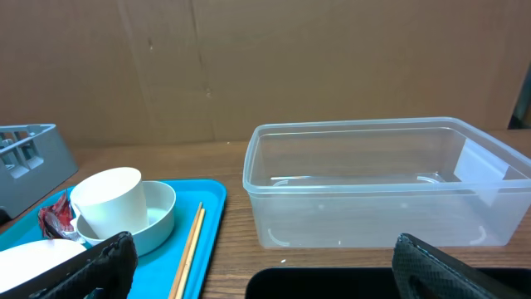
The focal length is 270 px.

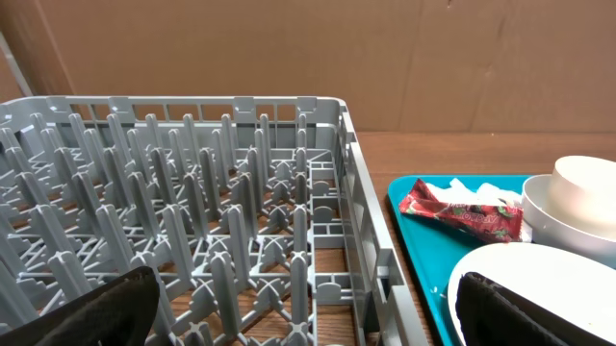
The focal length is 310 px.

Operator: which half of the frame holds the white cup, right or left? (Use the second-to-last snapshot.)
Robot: left
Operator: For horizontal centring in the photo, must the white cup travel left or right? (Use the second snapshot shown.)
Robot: left
